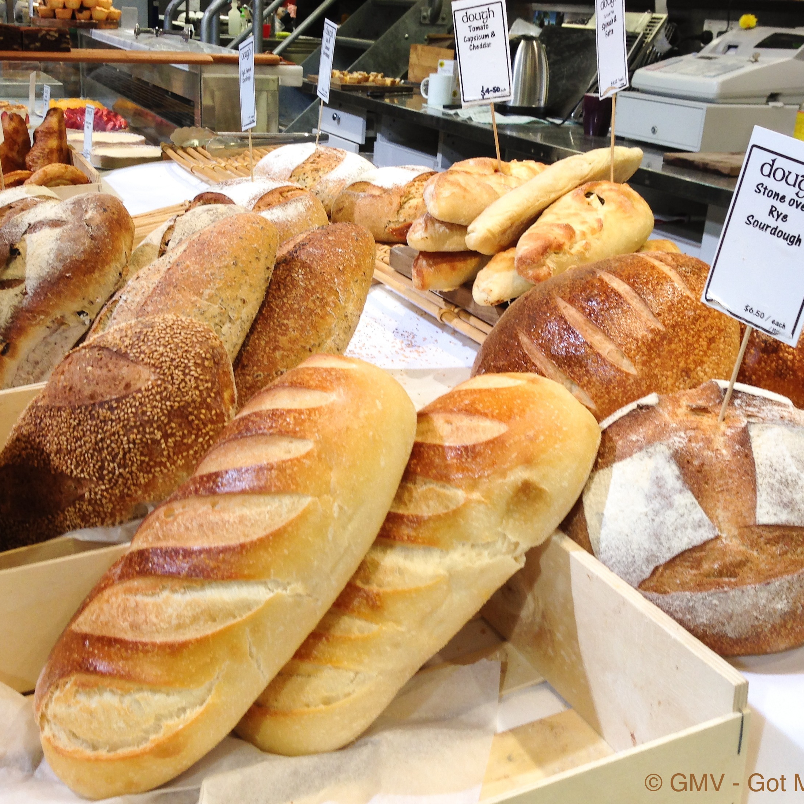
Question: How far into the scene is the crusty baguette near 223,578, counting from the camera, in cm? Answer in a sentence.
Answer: Seen from the camera, the crusty baguette near 223,578 lies at a depth of 68.7 cm.

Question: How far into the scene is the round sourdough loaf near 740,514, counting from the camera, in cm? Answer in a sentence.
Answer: Seen from the camera, the round sourdough loaf near 740,514 lies at a depth of 74.4 cm.

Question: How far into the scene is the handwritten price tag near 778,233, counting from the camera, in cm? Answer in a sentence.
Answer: Seen from the camera, the handwritten price tag near 778,233 lies at a depth of 75.3 cm.

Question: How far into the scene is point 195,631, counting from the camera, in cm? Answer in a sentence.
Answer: Seen from the camera, point 195,631 lies at a depth of 68.0 cm.

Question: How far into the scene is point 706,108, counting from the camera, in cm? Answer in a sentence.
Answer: Seen from the camera, point 706,108 lies at a depth of 234.3 cm.

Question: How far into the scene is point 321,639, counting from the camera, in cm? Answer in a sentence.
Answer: Seen from the camera, point 321,639 lies at a depth of 73.4 cm.

